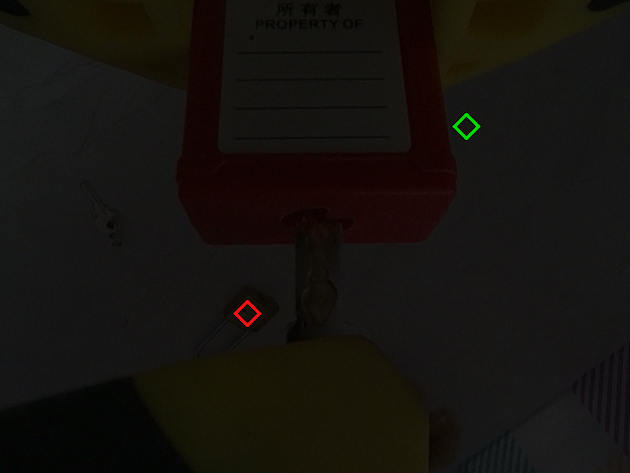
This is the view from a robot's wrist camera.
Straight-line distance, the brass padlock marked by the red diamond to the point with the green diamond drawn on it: 18.9 cm.
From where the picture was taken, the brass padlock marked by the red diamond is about 32.3 cm away.
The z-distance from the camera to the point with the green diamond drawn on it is 29.8 cm.
